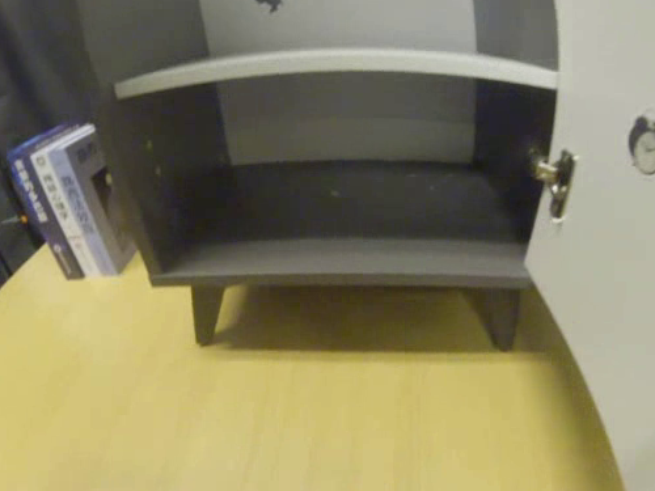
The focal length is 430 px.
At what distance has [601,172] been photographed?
24.7 centimetres

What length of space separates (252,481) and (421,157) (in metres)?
0.604

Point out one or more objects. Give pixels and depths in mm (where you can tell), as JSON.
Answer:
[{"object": "round knob", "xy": [647, 143]}, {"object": "wooden table", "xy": [227, 411], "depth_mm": 387}, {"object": "pale shelf", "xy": [333, 63], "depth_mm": 279}, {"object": "metal latch", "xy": [556, 178], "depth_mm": 313}, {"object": "dark grey cabinet", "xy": [345, 189], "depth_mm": 590}]

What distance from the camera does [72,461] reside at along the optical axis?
33.0 cm

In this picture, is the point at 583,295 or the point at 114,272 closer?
the point at 583,295

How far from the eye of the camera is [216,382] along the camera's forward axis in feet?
1.369

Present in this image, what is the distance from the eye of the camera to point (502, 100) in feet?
1.605

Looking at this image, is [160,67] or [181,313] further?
[181,313]

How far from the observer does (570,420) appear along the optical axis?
1.191 feet

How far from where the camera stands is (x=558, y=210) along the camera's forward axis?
318 millimetres

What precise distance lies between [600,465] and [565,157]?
1.102 ft

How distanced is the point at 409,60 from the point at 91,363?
0.489 m

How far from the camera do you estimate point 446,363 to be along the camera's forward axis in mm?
433

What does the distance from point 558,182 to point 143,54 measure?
0.373 metres

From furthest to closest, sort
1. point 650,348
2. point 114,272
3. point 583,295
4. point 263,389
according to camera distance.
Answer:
point 114,272
point 263,389
point 583,295
point 650,348

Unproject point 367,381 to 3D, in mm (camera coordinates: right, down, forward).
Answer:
(43, 157, 416)

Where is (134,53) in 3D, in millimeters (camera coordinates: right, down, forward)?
(-159, -211, 321)

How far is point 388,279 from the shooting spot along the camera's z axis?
414 mm
